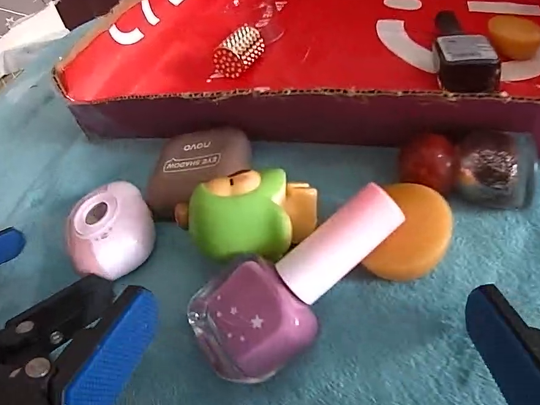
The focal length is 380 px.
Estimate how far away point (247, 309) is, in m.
0.110
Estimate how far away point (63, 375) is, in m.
0.061
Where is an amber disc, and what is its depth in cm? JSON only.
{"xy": [515, 36], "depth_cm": 19.2}
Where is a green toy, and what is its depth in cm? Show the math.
Location: (239, 222)
Edges: (237, 172), (241, 254)
Size in pixels = sqrt((241 - 237)^2 + (254 - 172)^2) = 82 px
Physical size: about 2.9 cm
Distance = focal length * physical size / size in pixels = 380 * 2.9 / 82 = 13.4 cm
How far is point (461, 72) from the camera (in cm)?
17.7
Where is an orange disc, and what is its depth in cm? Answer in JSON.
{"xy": [416, 240], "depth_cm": 11.9}
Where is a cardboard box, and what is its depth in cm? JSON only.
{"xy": [431, 129], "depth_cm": 14.8}
